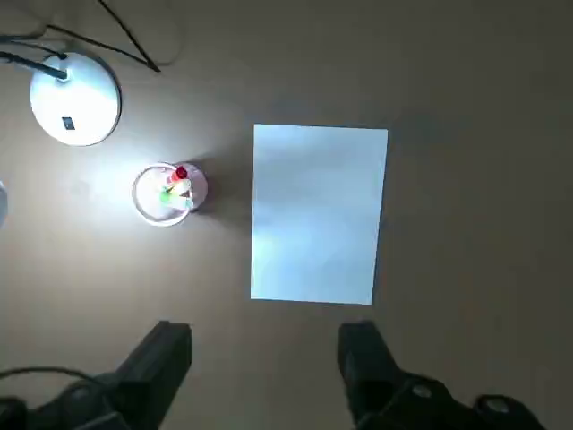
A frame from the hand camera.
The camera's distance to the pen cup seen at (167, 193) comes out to 52.7 cm.
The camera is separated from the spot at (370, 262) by 59.1 cm.
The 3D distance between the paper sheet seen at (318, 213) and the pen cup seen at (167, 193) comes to 24.0 cm.
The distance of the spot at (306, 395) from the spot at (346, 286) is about 22.8 cm.
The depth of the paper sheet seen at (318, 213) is 57.6 cm.
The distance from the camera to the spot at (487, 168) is 55.6 cm.
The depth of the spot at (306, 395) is 64.5 cm.
